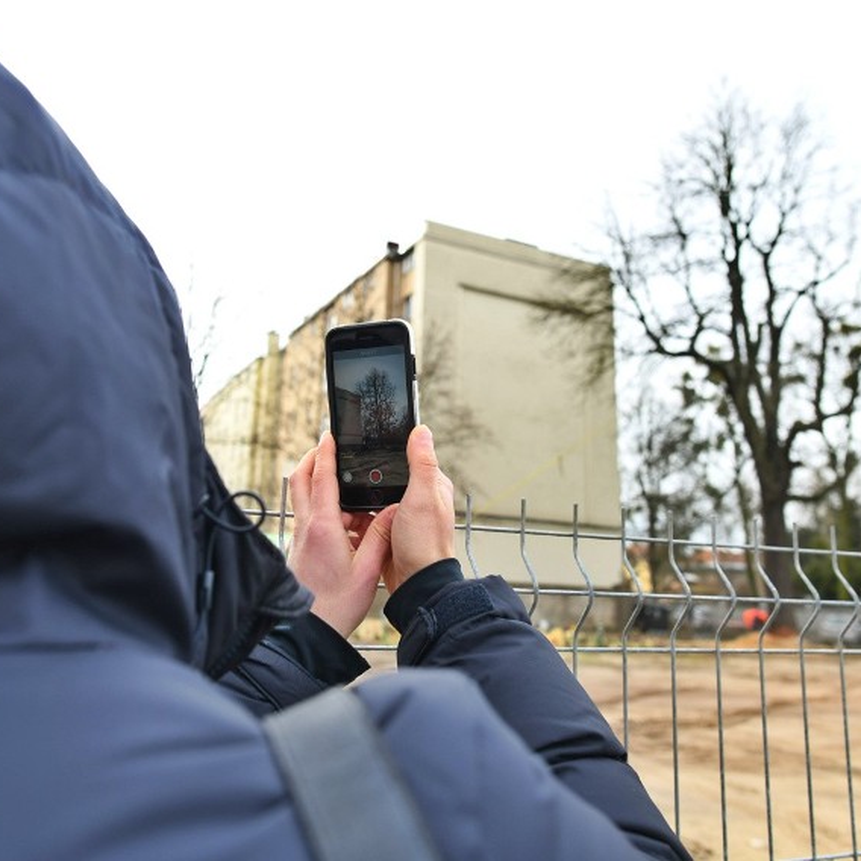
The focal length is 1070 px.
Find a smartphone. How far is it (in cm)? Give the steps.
Location: (372, 410)
Opposite edges: (370, 510), (372, 323)
Size in the image = √((372 − 370)² + (510 − 323)²) = 187 px
Physical size ≈ 14.0 cm
Depth = focal length × physical size ÷ size in the image = 1070 × 14.0 ÷ 187 = 80.1 cm
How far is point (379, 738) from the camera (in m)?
0.397
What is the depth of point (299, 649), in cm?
71.9
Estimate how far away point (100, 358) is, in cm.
40.8
